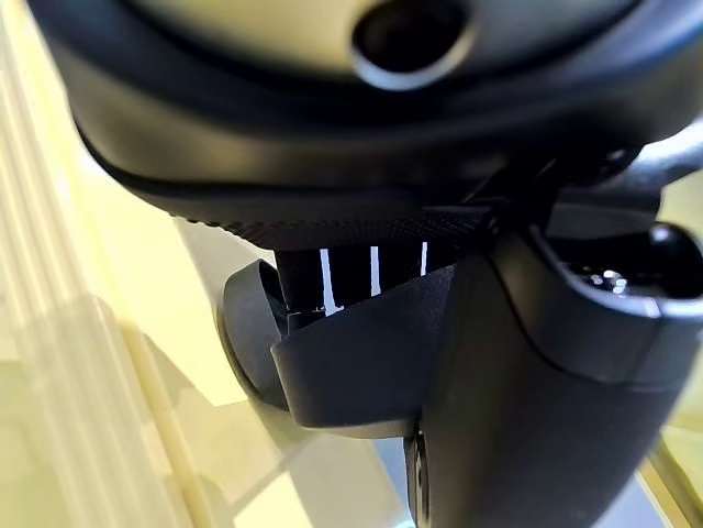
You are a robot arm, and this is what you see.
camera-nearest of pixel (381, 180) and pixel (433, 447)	pixel (381, 180)
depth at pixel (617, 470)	69 mm
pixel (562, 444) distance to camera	70 mm
